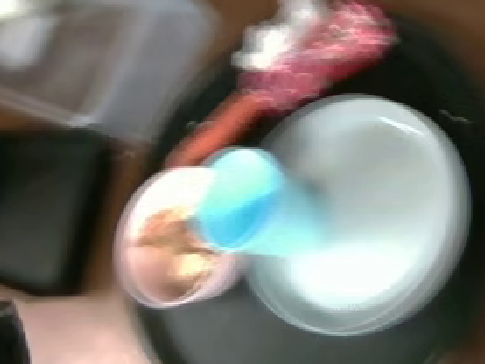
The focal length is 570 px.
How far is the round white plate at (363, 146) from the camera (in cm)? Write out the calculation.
Real size ≈ 18.8 cm
Opposite edges: (348, 335), (377, 98)
Size in the image = √((377 - 348)² + (335 - 98)²) = 239 px
Depth = focal length · real size / size in the image = 570 · 18.8 / 239 = 44.8 cm
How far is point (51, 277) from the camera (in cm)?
62.7
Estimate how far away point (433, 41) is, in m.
0.456
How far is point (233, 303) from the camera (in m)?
0.484
